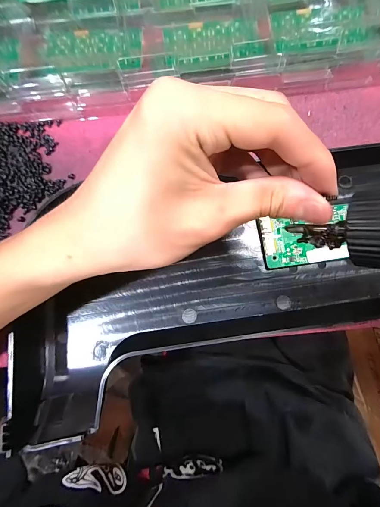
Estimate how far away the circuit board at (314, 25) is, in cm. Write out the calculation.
Edge pixels: (274, 44), (369, 29)
Actual span ~ 9.7 cm
Span in pixels = sqrt((369 - 274)**2 + (44 - 29)**2) = 96 px
Focal length ~ 280 px
Distance from the camera = focal length * actual span / span in pixels = 280 * 9.7 / 96 = 28.3 cm
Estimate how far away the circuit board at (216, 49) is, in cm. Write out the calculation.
Edge pixels: (163, 48), (259, 39)
Actual span ~ 9.6 cm
Span in pixels = sqrt((259 - 163)**2 + (48 - 39)**2) = 96 px
Distance from the camera = focal length * actual span / span in pixels = 280 * 9.6 / 96 = 28.0 cm
